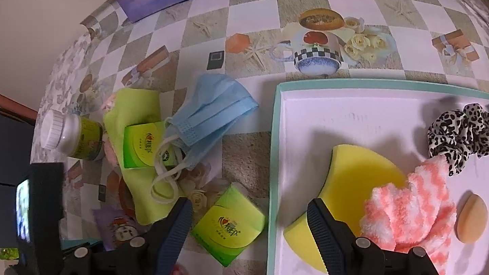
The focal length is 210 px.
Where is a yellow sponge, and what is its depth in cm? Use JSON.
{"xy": [356, 170], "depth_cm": 13.3}
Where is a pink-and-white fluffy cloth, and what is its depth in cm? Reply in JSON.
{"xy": [416, 214], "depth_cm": 9.7}
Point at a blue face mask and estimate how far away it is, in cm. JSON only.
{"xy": [220, 101], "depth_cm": 18.2}
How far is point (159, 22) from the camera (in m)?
0.276
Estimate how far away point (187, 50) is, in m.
0.242
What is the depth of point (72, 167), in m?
0.277
